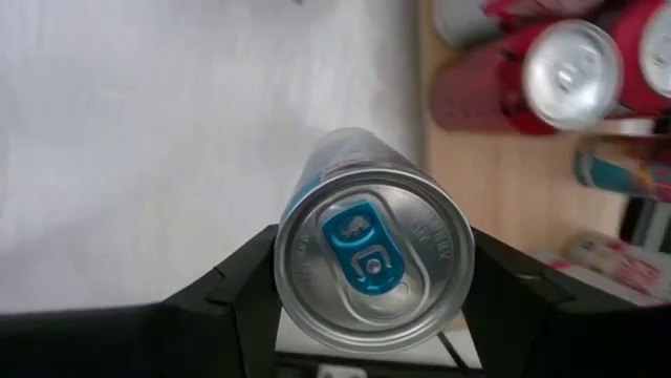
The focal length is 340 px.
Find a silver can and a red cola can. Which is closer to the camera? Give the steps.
Silver can: pixel (373, 242), depth ≈ 9.3 cm
Red cola can: pixel (532, 84), depth ≈ 17.7 cm
Comparison: 9.3 < 17.7
Closer to the camera: silver can
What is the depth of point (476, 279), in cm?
9.3
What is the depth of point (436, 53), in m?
0.285
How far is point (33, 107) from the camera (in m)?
0.292
